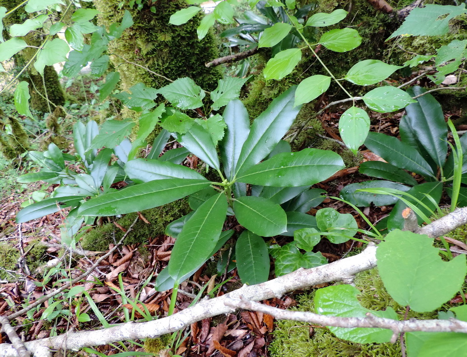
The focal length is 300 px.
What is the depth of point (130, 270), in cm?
55.3
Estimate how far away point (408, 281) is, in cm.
23.2
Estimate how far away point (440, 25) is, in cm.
33.5
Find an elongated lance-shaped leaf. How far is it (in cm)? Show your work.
Location: (142, 197)
Edge pixels: (79, 210), (210, 182)
Apparent size = √((210 - 79)² + (210 - 182)²) = 134 px
Real size ≈ 17.0 cm
Distance = focal length · real size / apparent size = 300 · 17.0 / 134 = 38.1 cm
